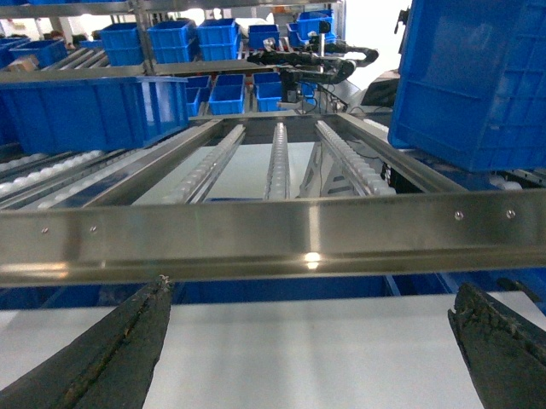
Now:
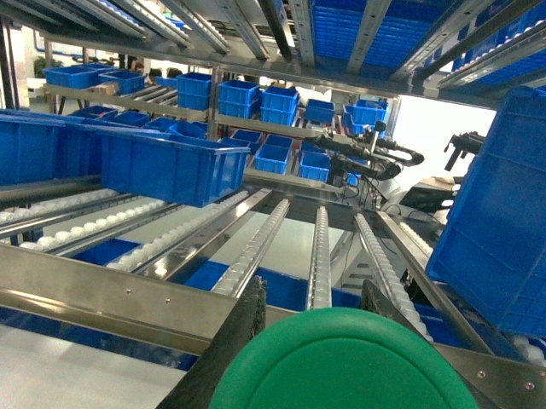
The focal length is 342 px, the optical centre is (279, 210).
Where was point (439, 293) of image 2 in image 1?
[407, 157]
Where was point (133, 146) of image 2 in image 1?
[44, 97]
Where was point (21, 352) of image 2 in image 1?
out of view
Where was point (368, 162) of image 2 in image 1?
[320, 69]
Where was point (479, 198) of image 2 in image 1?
[428, 34]
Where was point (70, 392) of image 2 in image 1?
[19, 356]
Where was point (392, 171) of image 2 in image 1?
[345, 70]
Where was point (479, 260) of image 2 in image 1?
[440, 104]
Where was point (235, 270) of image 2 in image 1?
[179, 188]
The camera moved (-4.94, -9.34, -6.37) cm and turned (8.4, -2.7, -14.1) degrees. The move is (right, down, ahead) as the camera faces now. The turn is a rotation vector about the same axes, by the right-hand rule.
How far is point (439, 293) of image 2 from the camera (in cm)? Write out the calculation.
Match in image 1: (407, 157)
Lens distortion: small
With the camera's turn undone = (407, 157) rotated by (-8.4, 2.7, 14.1) degrees = (428, 242)
Parallax in y = 242 − 293 = -51 px
Pixels from centre = 242 − 210 = 32 px
Depth = (focal length × move down − pixels from centre × move ahead) / parallax = (342 × (-9.34) − 32 × (-6.37)) / (-51) = (-3194.28 − (-203.84)) / (-51) = -2990.44 / (-51) = 58.6 cm
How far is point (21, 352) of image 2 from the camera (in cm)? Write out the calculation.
Match in image 1: out of view, so can't triangulate
Depth by eye ≈ 50.8 cm
